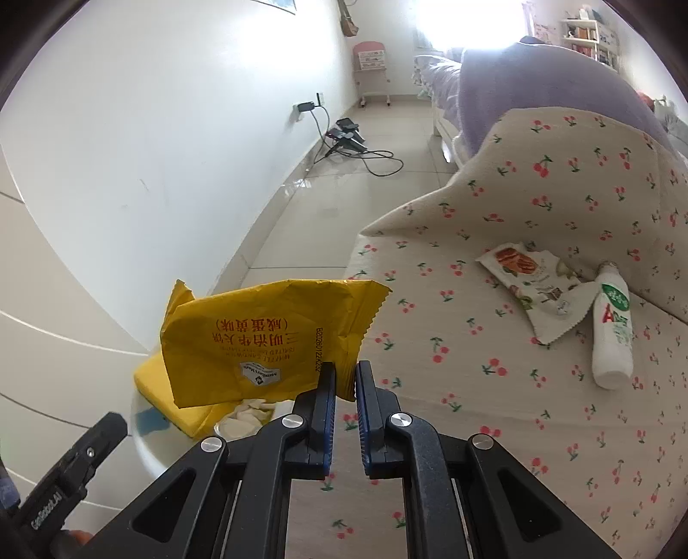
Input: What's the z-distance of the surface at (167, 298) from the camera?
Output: Maybe 47.7 cm.
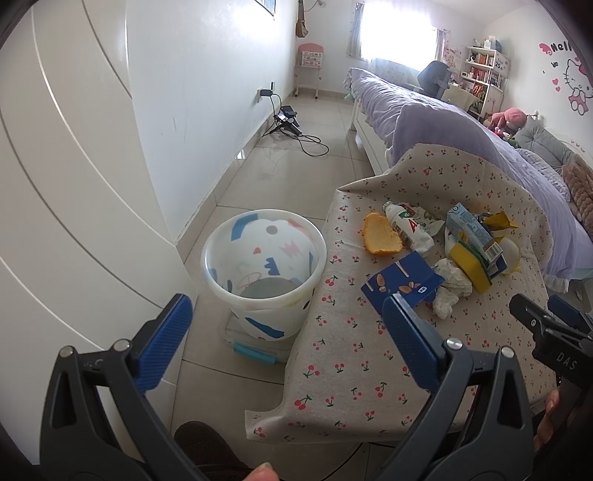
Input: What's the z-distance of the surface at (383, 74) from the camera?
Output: Maybe 202.3 cm.
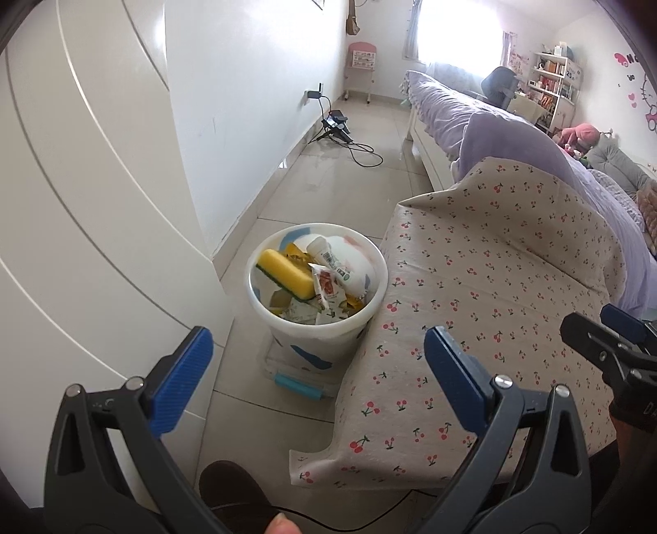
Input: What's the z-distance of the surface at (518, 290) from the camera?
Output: Maybe 30.5 cm.
